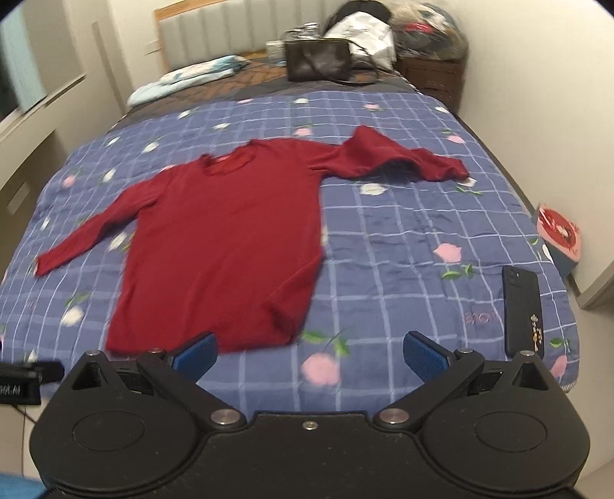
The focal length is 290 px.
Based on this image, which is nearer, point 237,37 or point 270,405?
point 270,405

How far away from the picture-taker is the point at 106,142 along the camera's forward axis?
2.806ft

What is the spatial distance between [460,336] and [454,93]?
6.723ft

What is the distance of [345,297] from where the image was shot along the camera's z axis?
421mm

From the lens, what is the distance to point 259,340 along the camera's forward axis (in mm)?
382

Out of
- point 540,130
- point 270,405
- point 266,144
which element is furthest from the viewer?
point 540,130

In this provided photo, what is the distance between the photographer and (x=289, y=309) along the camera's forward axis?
383 millimetres

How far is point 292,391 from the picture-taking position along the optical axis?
1.141 feet

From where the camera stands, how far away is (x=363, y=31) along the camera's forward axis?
3.559 feet

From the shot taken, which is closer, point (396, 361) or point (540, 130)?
point (396, 361)

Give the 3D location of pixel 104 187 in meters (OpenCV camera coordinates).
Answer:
(-0.625, -0.237, 0.689)

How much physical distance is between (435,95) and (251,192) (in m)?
1.83

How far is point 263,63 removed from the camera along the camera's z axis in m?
1.39

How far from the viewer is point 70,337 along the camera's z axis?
15.69 inches

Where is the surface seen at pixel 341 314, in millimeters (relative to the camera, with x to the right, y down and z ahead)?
(44, 70, 404)

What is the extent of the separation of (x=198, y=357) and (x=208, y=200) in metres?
0.53

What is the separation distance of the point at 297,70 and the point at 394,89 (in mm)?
434

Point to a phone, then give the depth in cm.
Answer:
[523,309], 37.0 cm
